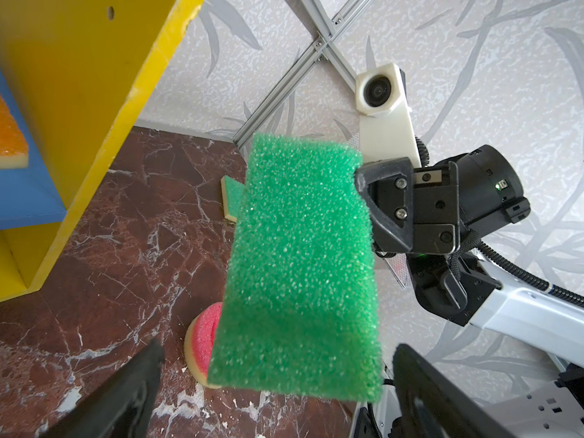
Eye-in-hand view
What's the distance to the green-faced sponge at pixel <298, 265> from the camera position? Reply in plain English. The z-distance from the camera to the green-faced sponge at pixel <298, 265> is 11 centimeters.
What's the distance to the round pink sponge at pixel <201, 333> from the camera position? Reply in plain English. The z-distance from the camera to the round pink sponge at pixel <201, 333> is 32 centimeters.
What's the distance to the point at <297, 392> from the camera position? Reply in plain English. The z-distance from the camera to the point at <297, 392> is 9 centimeters.
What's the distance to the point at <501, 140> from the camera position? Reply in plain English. The z-distance from the camera to the point at <501, 140> is 58 centimeters.
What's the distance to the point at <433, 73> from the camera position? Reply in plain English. The z-distance from the camera to the point at <433, 73> is 61 centimeters.
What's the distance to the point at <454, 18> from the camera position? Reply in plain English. The z-distance from the camera to the point at <454, 18> is 57 centimeters.
